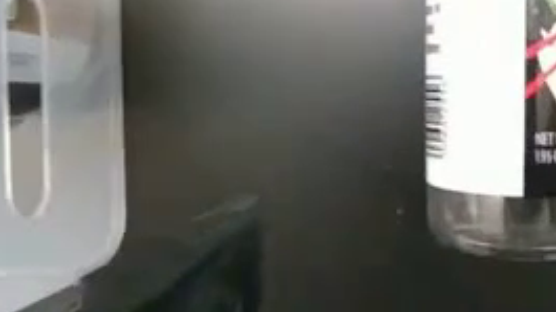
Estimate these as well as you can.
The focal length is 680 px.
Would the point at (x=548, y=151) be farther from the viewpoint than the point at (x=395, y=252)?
no
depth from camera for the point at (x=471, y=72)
6.8 in
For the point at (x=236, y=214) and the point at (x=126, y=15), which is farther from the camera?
the point at (x=126, y=15)
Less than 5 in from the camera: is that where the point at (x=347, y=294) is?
no
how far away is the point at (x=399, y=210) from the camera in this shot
9.1 in
